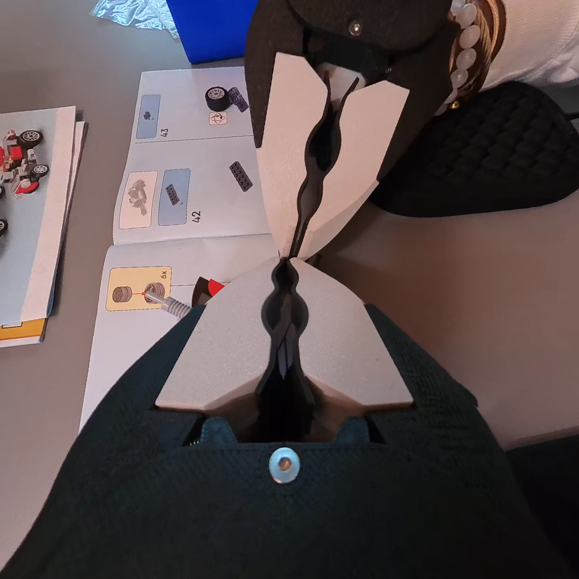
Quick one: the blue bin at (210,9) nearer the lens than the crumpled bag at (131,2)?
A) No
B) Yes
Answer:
B)
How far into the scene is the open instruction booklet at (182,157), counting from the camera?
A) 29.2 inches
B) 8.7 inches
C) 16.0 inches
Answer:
B)
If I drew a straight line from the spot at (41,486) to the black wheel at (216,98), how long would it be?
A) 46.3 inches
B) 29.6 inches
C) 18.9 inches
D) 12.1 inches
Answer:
D)
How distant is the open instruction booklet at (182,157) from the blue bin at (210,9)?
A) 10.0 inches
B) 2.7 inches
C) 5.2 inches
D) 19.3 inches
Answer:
C)
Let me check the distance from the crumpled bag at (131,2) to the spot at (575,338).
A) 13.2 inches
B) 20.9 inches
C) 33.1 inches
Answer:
B)
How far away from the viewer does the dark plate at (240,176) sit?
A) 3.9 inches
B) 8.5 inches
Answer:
B)
